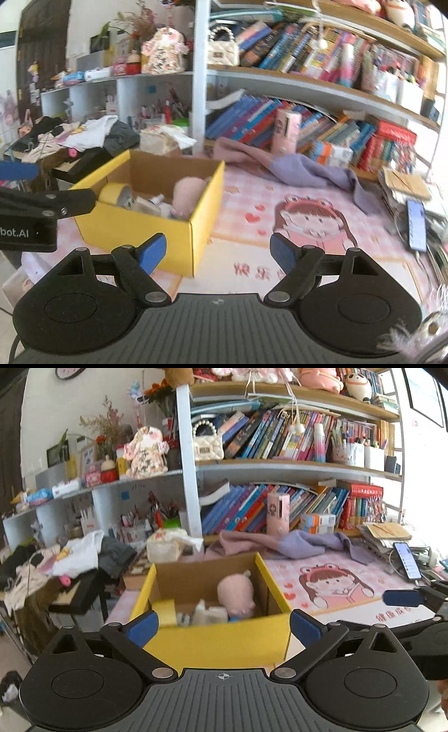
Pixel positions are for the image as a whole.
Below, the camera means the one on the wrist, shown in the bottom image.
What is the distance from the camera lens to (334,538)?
0.708 meters

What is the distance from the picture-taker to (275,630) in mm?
284

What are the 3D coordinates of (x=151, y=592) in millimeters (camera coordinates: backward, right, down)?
(-393, -146, 61)

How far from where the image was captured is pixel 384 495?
800 mm

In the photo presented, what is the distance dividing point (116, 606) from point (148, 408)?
80.3cm

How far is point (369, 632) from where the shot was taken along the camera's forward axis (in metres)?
0.074

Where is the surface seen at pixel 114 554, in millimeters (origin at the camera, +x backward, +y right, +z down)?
(-670, -394, -24)

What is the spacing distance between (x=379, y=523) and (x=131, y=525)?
1.067 metres

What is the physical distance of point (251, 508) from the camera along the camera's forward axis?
78.3 cm

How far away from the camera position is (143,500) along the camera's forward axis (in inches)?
36.88

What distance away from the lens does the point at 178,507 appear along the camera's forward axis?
851mm

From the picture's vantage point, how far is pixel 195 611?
42.4 centimetres

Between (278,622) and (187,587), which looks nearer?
(278,622)

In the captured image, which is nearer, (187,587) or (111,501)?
(187,587)

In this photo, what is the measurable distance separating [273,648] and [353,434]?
2.979 ft

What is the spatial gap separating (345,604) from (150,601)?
17.61 inches

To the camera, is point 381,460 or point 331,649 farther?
point 381,460
